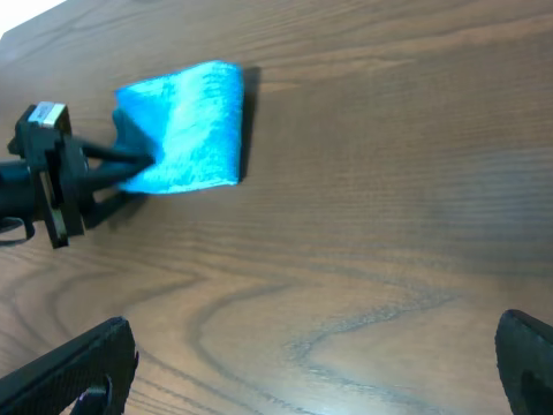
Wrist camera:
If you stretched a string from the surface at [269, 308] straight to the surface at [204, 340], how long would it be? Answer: 6.1 centimetres
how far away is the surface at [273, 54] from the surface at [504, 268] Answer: 28.5 centimetres
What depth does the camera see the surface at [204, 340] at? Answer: 29.1 centimetres
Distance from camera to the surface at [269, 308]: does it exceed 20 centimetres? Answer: Yes
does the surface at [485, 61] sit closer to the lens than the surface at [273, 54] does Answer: Yes
